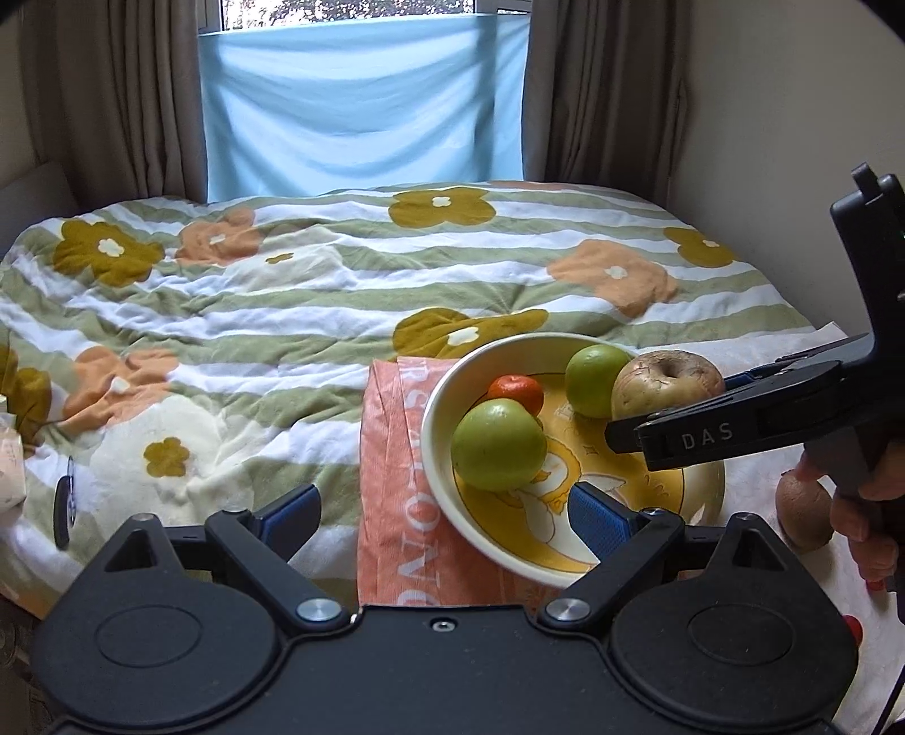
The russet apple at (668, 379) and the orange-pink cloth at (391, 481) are 174 mm apart.
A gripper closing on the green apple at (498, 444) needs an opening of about 56 mm.
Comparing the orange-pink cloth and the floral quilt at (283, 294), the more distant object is the floral quilt.
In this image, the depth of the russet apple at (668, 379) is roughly 206 mm.
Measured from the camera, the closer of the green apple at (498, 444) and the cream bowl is the green apple.
